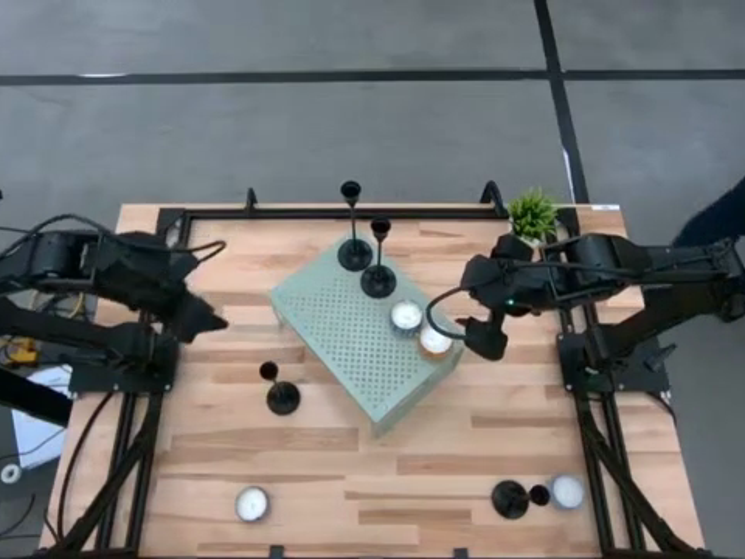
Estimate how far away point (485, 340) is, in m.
0.70
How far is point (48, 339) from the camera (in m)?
0.85
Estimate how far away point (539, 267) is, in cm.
60.3
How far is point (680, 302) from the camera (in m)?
0.75
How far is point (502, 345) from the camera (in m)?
0.72
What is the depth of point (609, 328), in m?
0.89
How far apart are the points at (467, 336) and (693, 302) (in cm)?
33.8
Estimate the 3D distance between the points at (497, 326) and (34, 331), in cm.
75.7
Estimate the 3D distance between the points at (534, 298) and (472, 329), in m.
0.12
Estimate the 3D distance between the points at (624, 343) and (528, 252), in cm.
27.4
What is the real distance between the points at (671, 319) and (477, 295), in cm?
34.1
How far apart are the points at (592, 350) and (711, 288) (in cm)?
25.5
